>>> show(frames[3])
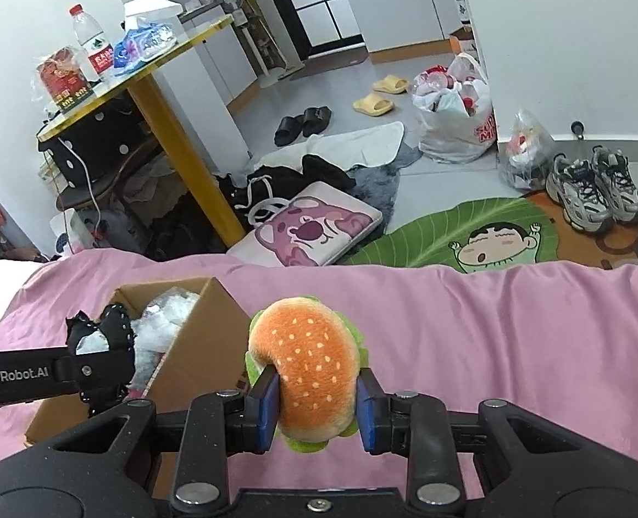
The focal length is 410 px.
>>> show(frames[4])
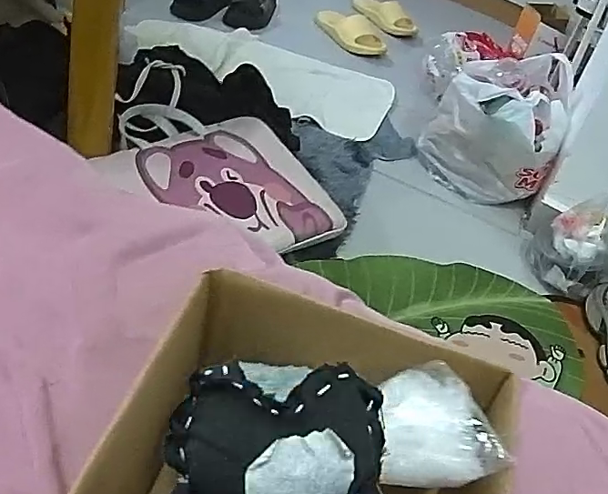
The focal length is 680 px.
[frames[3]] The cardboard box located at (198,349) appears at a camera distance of 30 cm.
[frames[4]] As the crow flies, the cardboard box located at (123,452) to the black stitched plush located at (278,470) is 14 cm.
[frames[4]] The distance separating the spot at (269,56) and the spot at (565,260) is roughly 84 cm.
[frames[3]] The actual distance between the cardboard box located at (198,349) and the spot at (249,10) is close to 298 cm.
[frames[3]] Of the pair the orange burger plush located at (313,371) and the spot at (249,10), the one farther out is the spot at (249,10).
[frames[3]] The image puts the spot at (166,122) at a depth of 95 cm.
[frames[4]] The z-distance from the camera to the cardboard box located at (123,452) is 25 cm.
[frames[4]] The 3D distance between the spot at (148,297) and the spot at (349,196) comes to 90 cm.
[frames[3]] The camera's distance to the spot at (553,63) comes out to 92 cm.
